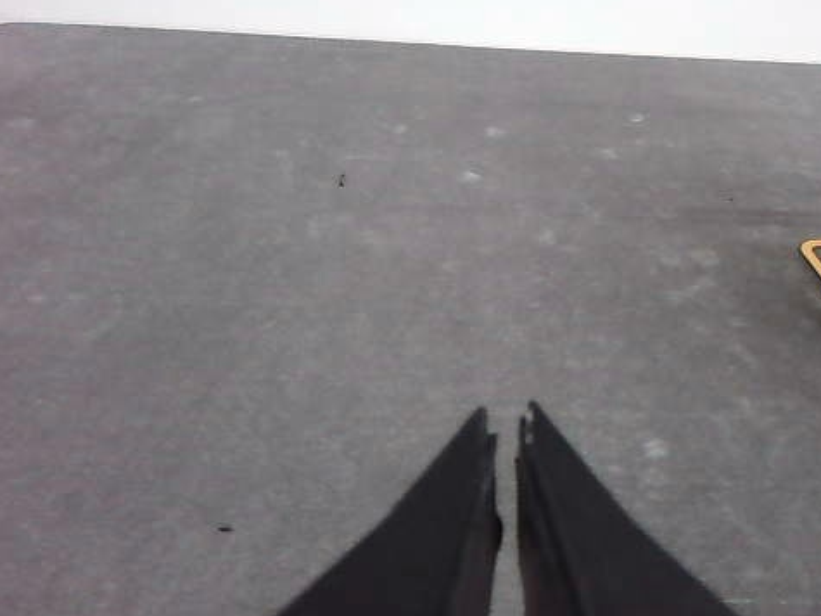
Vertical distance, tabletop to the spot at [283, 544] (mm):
0
